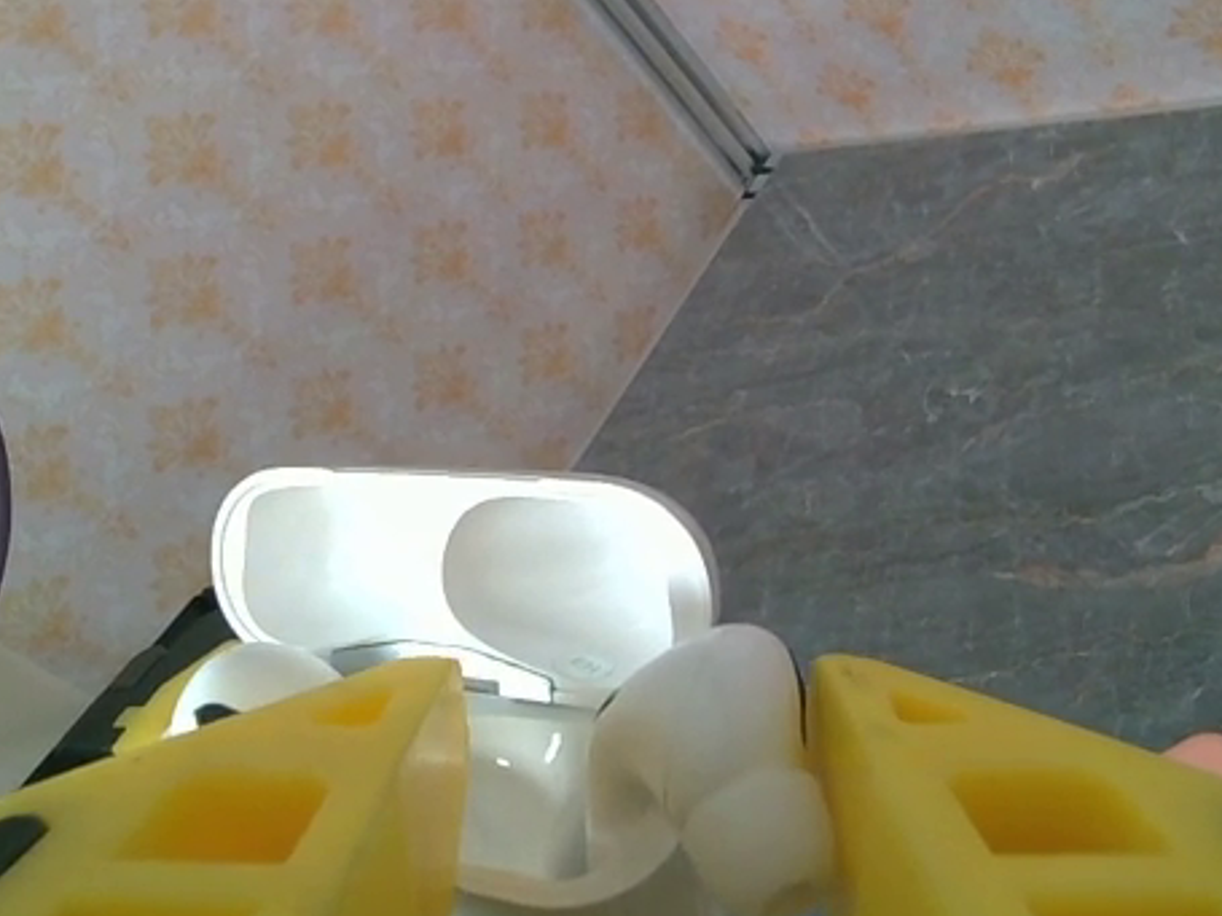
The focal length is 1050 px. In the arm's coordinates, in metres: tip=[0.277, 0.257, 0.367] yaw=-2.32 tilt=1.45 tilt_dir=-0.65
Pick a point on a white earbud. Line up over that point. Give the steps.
White earbud: pixel (696, 740)
Spot straight below the gripper: (638, 703)
Gap right in the picture ≈ 0.007 m
Gap up in the picture ≈ -0.008 m
Picture right, in the arm's axes = (cos(yaw), sin(yaw)) = (cos(-2.32), sin(-2.32)) = (-0.681, -0.732)
Picture up, in the arm's axes = (-sin(yaw), cos(yaw)) = (0.732, -0.681)
Move = gap right · picture right + gap up · picture up = 0.007 · (-0.681, -0.732) + (-0.008) · (0.732, -0.681) = (-0.011, 0.000) m
New position = tip + move = (0.277, 0.257) + (-0.011, 0.000) = (0.266, 0.257) m
Distance to move = √((-0.011)² + 0.000²) = 0.011 m
Lined up before the move (within 0.02 m)? 0.011 < 0.02, so yes
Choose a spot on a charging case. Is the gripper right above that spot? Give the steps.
Charging case: pixel (554, 584)
Spot straight below the gripper: (638, 703)
Gap right in the picture ≈ -0.008 m
Gap up in the picture ≈ 0.014 m
Picture right, in the arm's axes = (cos(yaw), sin(yaw)) = (cos(-2.32), sin(-2.32)) = (-0.681, -0.732)
Picture up, in the arm's axes = (-sin(yaw), cos(yaw)) = (0.732, -0.681)
Move = gap right · picture right + gap up · picture up = -0.008 · (-0.681, -0.732) + 0.014 · (0.732, -0.681) = (0.016, -0.004) m
New position = tip + move = (0.277, 0.257) + (0.016, -0.004) = (0.293, 0.253) m
Distance to move = √(0.016² + (-0.004)²) = 0.016 m
Lined up (within 0.02 m)? 0.016 < 0.02, so yes
